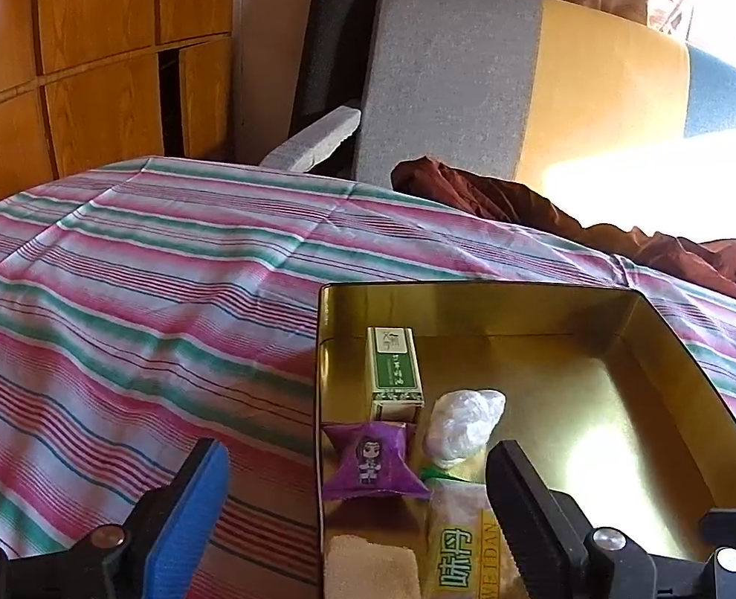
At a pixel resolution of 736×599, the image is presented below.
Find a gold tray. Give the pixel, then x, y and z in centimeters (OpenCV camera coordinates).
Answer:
(642, 324), at (23.8, 1.9, 34.3)

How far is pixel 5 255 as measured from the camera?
424 mm

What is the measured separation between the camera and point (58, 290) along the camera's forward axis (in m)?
0.377

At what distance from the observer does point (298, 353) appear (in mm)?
340

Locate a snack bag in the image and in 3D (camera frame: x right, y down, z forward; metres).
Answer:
[464,577], at (0.046, 0.129, 0.181)

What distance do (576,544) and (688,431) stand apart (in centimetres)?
30.4

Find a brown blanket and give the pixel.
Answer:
(694,250)

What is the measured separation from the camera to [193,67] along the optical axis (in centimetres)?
104.0

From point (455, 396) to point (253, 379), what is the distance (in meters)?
0.144

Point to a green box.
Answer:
[395,373]

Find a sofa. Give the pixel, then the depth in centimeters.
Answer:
[546,86], 89.7 centimeters

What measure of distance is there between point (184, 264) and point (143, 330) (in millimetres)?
103

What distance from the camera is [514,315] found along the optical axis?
1.183 ft

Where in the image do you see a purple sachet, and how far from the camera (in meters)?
(367, 462), 0.228 meters

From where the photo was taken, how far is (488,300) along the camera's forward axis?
350 millimetres

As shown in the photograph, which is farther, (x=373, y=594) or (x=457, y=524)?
(x=457, y=524)

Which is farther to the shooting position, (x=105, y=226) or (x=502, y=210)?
(x=502, y=210)

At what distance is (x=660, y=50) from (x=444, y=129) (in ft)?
1.931

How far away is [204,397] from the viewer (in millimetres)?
296

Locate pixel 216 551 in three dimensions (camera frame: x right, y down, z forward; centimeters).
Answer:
(-8.0, 13.3, 20.7)

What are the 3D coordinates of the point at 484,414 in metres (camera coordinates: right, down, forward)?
(0.068, 0.066, 0.253)

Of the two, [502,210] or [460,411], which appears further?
[502,210]

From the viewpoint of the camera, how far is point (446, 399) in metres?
0.262
